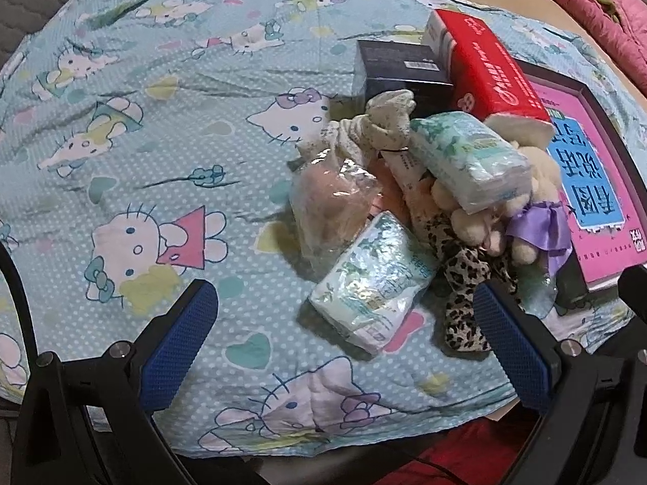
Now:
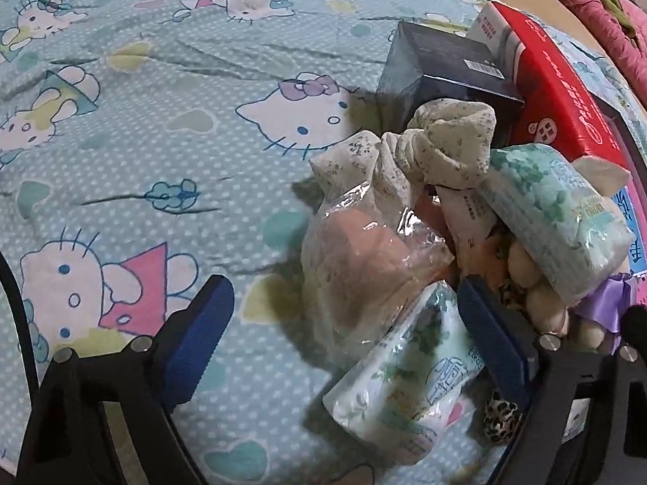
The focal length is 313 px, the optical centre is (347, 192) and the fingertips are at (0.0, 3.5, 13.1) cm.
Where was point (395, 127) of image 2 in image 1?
[353, 116]
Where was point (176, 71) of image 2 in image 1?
[200, 96]
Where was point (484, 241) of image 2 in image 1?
[417, 183]
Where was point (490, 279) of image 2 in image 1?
[427, 211]
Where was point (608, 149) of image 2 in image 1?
[526, 108]
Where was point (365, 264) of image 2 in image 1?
[324, 194]
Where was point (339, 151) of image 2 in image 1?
[313, 134]
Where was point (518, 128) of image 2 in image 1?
[450, 105]
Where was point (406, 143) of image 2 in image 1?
[355, 124]
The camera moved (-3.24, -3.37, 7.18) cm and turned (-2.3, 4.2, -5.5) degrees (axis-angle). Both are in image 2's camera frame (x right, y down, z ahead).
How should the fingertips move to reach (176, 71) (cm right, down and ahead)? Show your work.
Same point in image 1: (200, 96)
Lens distortion: too large to triangulate
Depth ≈ 18.4 cm
Right of the camera ≈ -12.0 cm
Down from the camera ≈ -8.5 cm
From the fingertips = (right, down, depth) − fingertips = (-12.0, -8.5, 18.4) − (0.0, 3.5, 13.1) = (-12.0, -12.0, 5.3) cm
Between the fingers? no
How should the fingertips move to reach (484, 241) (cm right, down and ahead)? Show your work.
Same point in image 1: (417, 183)
Lens distortion: too large to triangulate
Depth ≈ 13.9 cm
Right of the camera ≈ 6.5 cm
Down from the camera ≈ 2.3 cm
From the fingertips = (right, down, depth) − fingertips = (6.5, 2.3, 13.9) − (0.0, 3.5, 13.1) = (6.5, -1.2, 0.8) cm
Between the fingers? no
